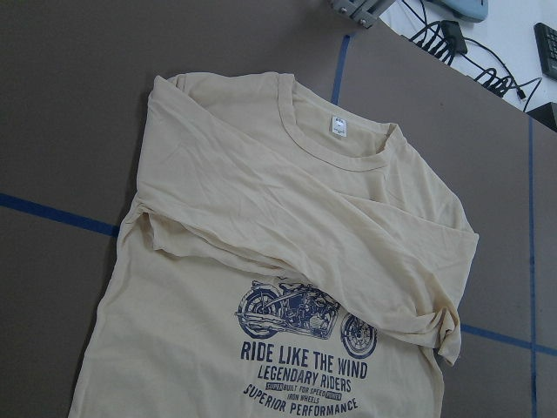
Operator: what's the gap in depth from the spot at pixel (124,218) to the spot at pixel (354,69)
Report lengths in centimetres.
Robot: About 17.9 cm.
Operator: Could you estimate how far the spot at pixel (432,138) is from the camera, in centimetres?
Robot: About 59.3 cm.
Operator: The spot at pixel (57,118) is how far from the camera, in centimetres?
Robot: About 36.3 cm.
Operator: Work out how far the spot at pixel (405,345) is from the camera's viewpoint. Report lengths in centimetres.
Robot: About 48.4 cm.
